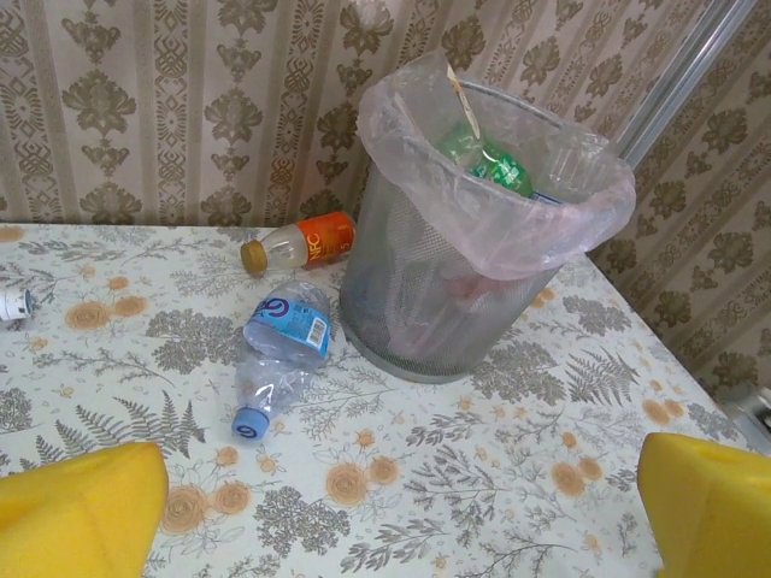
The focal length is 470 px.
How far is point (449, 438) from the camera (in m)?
0.526
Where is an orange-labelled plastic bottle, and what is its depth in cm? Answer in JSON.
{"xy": [301, 243], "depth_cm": 61.6}
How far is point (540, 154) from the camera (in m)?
0.558
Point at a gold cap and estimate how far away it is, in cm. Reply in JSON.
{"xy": [253, 253], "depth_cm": 58.7}
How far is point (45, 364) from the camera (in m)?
0.449
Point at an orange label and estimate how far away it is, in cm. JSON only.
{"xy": [328, 234], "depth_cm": 63.7}
